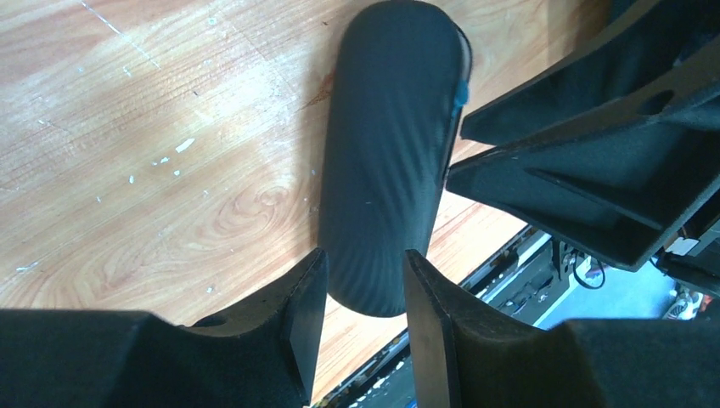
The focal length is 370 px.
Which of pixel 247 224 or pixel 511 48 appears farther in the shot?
pixel 511 48

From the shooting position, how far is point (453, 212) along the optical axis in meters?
0.281

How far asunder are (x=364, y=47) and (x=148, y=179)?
11.4 centimetres

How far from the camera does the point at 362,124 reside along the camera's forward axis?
0.575 feet

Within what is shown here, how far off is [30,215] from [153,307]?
66 millimetres

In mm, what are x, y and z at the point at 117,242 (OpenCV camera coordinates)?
(-112, 16, 163)

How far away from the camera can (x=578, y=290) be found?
1.518 feet

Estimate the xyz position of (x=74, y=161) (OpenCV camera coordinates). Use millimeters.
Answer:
(-116, -19, 144)

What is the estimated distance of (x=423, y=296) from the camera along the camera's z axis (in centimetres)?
9.7

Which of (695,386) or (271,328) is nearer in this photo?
(695,386)

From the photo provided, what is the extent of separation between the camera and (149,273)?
17.5cm

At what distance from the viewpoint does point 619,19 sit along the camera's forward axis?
154 millimetres

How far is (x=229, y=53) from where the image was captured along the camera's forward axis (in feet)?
0.526

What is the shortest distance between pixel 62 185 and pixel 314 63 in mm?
121

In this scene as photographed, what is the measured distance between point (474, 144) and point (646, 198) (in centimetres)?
14.1

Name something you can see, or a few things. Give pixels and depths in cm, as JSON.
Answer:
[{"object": "case", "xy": [390, 162], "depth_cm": 17.8}]

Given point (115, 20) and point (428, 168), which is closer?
point (115, 20)

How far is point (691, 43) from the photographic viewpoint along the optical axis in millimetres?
140
